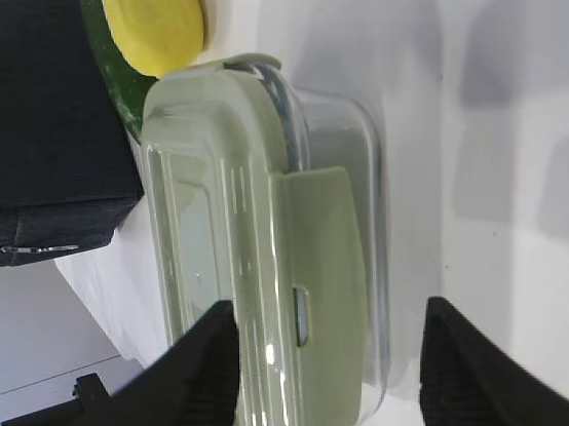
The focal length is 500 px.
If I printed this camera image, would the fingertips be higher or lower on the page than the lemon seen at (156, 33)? Lower
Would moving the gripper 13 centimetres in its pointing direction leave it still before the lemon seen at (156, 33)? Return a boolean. True
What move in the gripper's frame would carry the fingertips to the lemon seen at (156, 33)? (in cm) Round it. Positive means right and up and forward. (-8, 6, 17)
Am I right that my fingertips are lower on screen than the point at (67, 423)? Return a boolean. False
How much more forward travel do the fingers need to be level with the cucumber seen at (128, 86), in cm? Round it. 21
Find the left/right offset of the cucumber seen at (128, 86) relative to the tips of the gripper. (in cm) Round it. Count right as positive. -11
